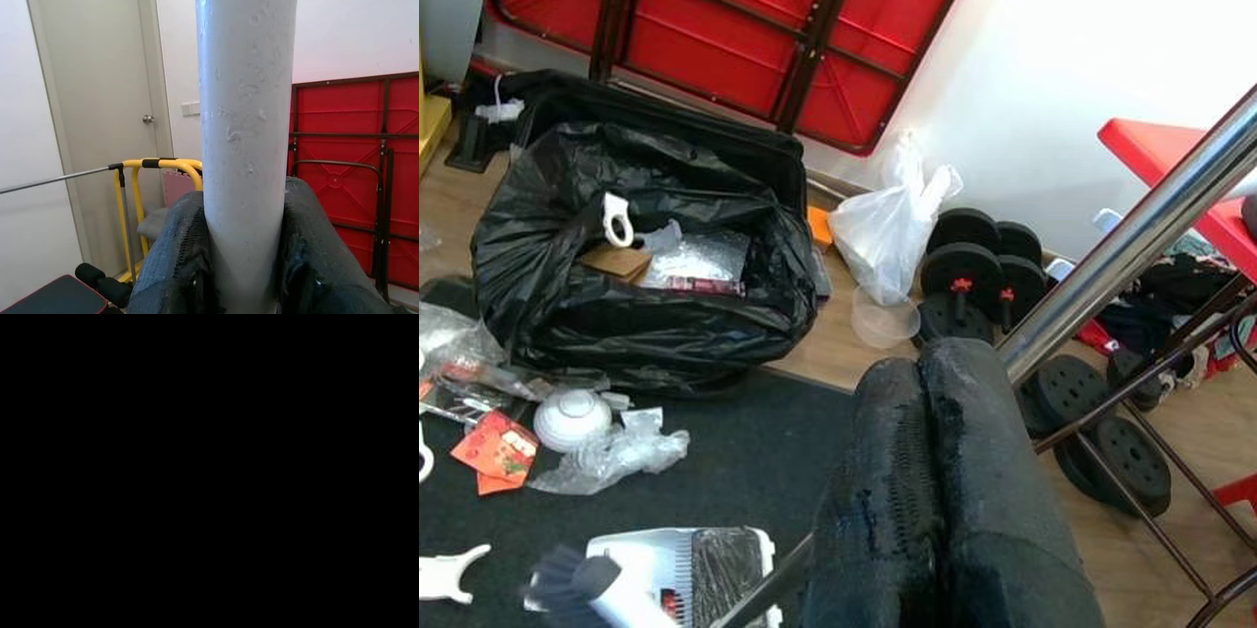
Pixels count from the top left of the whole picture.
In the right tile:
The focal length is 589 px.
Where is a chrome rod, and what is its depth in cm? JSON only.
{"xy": [1175, 197], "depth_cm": 15.9}
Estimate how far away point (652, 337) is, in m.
0.858
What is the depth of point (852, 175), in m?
1.444
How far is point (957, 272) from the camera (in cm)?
133.2
